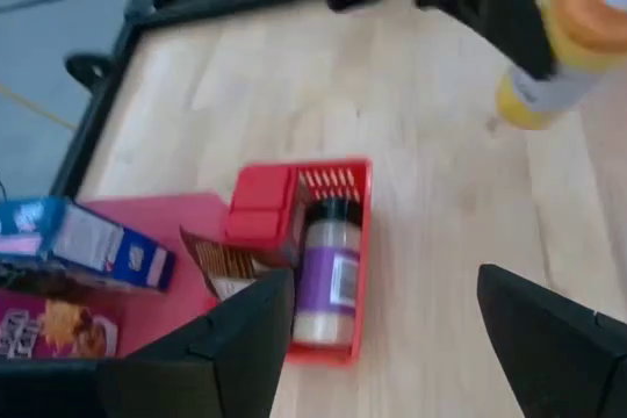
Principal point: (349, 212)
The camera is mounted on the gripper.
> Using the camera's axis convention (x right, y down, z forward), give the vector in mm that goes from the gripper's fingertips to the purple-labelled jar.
(-26, 35, 155)
